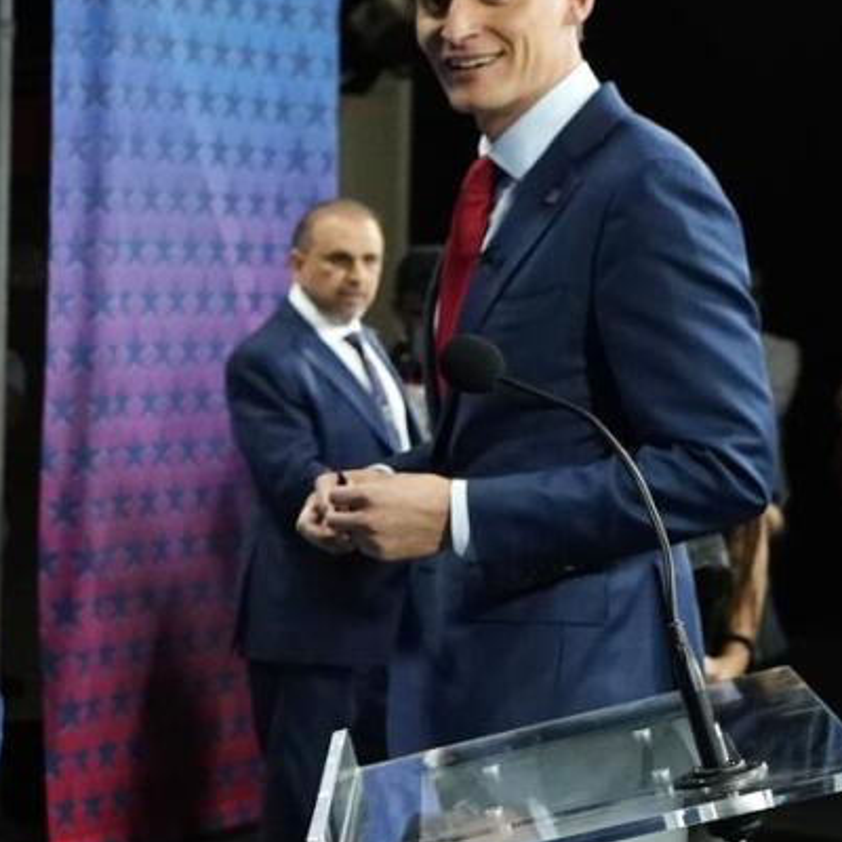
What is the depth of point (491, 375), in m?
1.944
